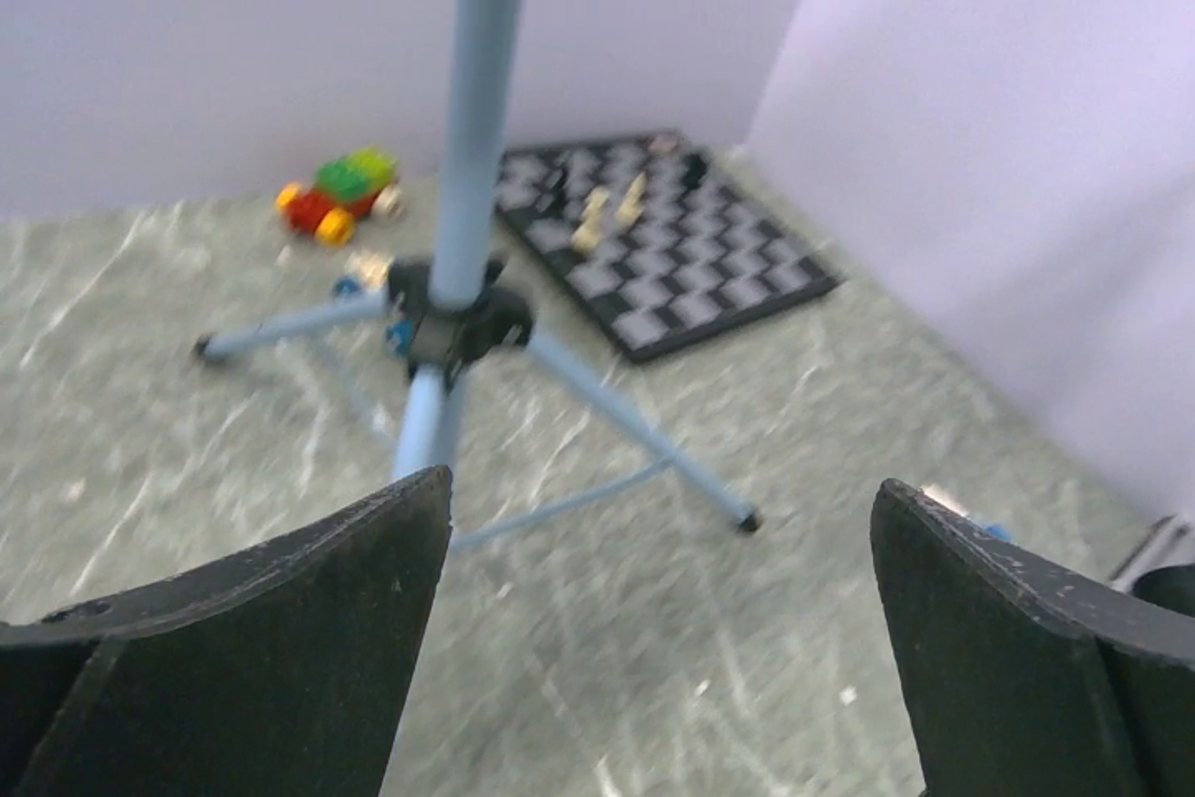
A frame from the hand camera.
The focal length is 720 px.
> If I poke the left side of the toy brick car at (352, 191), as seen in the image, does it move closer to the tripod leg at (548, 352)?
yes
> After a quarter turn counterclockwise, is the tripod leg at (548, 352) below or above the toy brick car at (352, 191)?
above
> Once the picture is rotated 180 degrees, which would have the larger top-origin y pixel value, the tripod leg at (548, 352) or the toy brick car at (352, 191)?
the toy brick car
